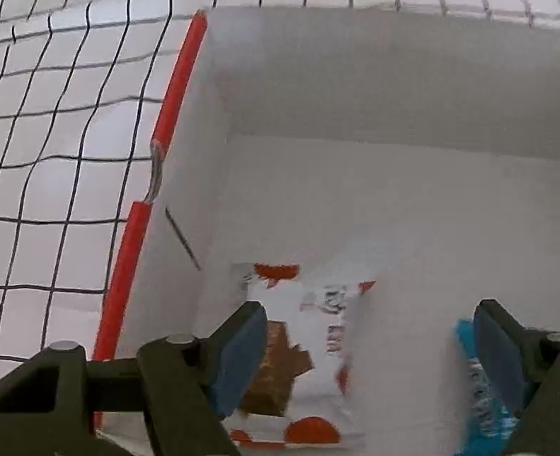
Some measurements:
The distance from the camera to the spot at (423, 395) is 0.256 meters.
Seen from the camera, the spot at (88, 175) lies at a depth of 0.335 meters.
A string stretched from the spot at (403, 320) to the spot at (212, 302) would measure 0.104 meters.
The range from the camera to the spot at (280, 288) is 0.261 meters.
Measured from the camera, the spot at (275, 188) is 0.317 meters away.
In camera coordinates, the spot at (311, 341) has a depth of 0.245 meters.
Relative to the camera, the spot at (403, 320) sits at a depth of 0.274 meters.
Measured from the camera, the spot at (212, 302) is 0.289 meters away.
